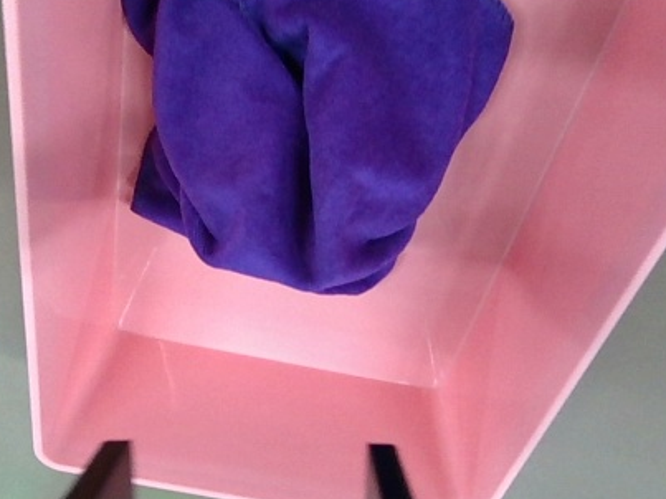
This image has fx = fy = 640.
Input: For this image, is the camera closer to the point at (542, 129) or not, when compared with the point at (607, 228)?
Output: No
Input: What is the Euclidean distance between the point at (628, 63) and the point at (294, 10)?
Output: 5.7 inches or so.
Input: I want to know how far the point at (337, 121) is from the camera.
Output: The depth is 10.7 inches.
